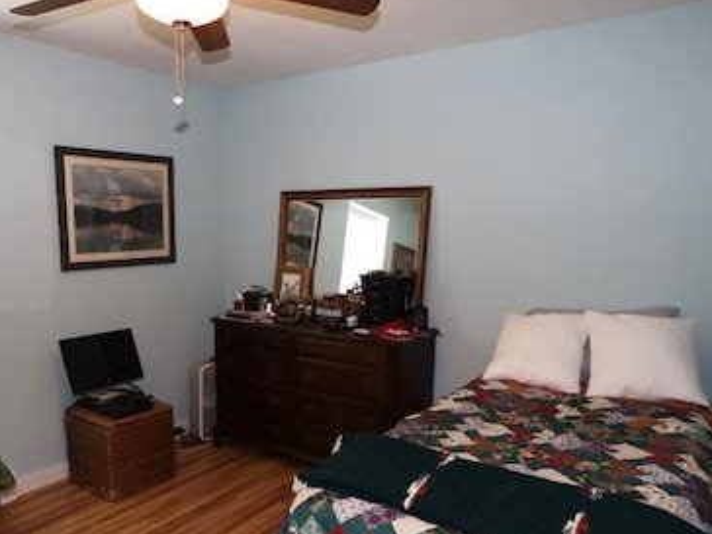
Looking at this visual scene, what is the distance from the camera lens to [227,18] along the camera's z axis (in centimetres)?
273

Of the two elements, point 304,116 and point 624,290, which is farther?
point 304,116

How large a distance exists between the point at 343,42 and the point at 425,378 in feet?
6.47

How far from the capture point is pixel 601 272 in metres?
3.03

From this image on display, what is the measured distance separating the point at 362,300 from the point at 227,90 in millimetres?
1988

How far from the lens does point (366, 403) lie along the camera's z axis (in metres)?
3.16

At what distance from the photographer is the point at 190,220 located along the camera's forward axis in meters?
3.95

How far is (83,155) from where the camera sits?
3178mm

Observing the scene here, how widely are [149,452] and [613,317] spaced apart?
2536mm

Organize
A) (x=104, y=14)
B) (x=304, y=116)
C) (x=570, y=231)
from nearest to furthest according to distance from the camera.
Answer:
1. (x=104, y=14)
2. (x=570, y=231)
3. (x=304, y=116)

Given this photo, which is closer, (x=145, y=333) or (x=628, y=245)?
(x=628, y=245)

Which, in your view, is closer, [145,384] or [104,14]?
[104,14]

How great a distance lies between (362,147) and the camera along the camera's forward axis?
3.66 m

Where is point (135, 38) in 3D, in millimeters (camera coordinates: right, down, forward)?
(-1199, -1227, 2941)

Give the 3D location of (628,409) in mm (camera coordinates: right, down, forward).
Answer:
(1103, 600, 2417)

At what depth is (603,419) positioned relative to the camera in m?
2.31

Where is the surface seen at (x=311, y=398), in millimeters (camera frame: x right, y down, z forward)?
(-285, 817, 3355)

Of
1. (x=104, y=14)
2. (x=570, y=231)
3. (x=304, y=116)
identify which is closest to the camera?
(x=104, y=14)

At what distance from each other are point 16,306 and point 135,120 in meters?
1.41

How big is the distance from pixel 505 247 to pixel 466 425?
1.34 m

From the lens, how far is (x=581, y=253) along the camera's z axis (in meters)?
3.07

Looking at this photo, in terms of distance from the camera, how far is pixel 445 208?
341cm

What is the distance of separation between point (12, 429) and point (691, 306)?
11.8 feet
